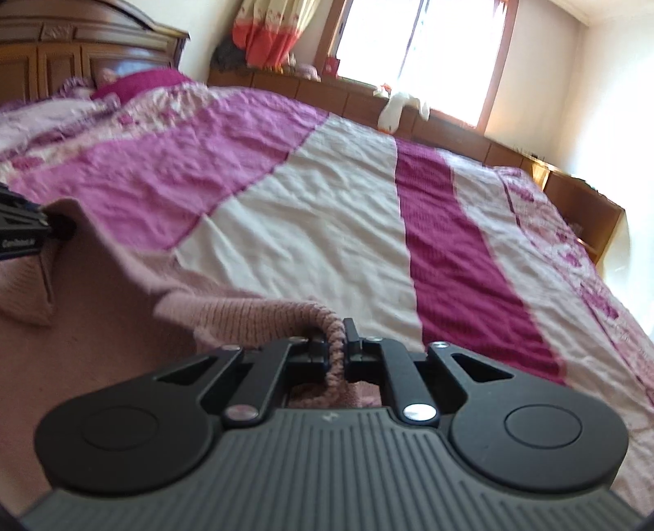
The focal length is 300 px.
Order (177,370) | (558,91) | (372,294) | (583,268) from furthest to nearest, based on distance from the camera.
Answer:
(558,91)
(583,268)
(372,294)
(177,370)

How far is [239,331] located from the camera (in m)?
0.137

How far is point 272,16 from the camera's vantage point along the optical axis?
1.865 meters

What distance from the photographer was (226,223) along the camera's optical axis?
14.98 inches

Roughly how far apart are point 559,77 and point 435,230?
112.65 inches

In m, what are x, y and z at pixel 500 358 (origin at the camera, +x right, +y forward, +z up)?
(0.174, 0.268, -0.110)

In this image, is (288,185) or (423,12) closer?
(288,185)

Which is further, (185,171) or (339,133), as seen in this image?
(339,133)

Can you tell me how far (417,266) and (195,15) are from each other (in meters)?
2.287

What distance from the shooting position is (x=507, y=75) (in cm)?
204.7

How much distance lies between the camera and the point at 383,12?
6.848 feet

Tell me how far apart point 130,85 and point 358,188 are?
1.006m

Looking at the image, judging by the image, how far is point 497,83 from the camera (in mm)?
2099

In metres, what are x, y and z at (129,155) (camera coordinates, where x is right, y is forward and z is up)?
(-0.445, 0.536, 0.212)

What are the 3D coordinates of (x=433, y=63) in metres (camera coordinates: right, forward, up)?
(0.884, 2.196, 1.658)

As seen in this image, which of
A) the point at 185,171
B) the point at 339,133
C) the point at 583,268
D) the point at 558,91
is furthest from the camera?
the point at 558,91

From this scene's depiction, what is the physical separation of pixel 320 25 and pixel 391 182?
2285mm

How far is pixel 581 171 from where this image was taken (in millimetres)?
1780

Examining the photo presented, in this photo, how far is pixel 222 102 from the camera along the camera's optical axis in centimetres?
100.1

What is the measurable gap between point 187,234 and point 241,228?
0.071 m

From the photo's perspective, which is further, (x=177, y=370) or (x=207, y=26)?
(x=207, y=26)

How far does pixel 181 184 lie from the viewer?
0.468 m

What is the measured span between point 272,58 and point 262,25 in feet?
1.093
